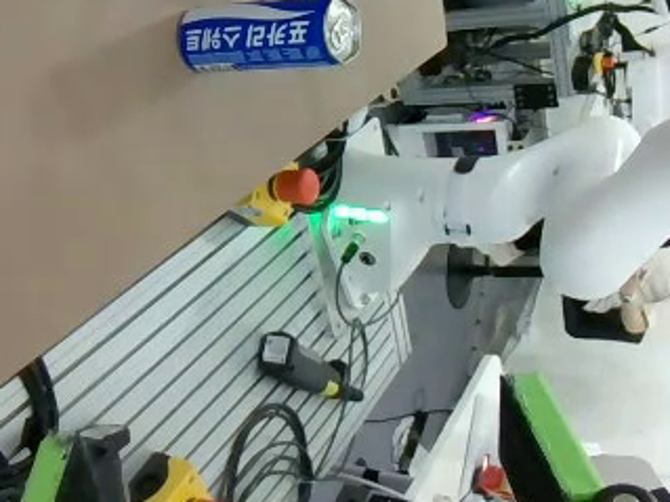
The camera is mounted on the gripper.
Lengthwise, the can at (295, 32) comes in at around 14 centimetres.
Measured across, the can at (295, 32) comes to 5 centimetres.
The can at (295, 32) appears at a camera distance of 52 centimetres.
